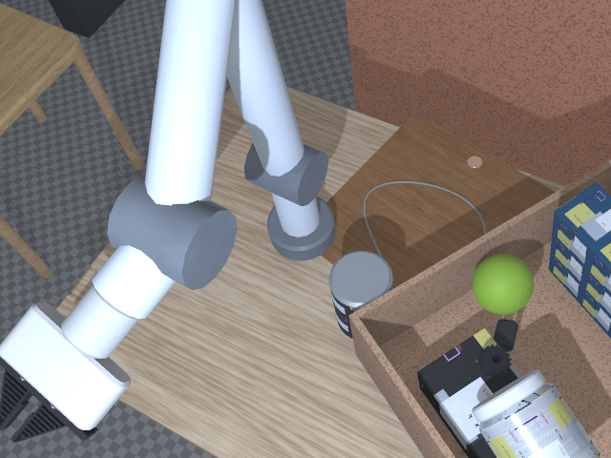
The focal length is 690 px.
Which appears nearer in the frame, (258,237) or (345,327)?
(345,327)

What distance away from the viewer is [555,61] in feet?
4.072

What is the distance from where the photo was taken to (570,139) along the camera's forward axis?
138.0 cm

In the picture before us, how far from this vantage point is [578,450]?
0.638 m

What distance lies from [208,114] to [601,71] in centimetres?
91.5

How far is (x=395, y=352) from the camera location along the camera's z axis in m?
0.854

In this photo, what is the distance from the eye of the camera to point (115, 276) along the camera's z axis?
1.773 ft

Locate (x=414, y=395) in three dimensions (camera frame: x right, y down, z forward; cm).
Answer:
(13.1, 19.9, 82.3)

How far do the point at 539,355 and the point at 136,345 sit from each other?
509mm

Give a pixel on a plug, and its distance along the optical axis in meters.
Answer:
[506,332], 0.782 meters

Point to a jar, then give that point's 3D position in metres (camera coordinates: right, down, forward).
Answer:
(532, 422), at (0.213, 0.182, 0.645)

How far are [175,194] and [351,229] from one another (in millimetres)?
455

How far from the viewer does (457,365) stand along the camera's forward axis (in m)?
0.765

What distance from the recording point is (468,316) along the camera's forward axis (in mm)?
866

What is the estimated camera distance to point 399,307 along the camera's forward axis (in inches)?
31.46

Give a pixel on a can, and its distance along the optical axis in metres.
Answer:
(357,283), 0.789 metres

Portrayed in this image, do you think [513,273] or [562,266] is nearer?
[513,273]

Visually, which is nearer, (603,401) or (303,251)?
(603,401)

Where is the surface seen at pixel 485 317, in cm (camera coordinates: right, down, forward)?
(22.6, 11.1, 86.2)

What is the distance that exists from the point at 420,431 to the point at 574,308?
0.275 meters
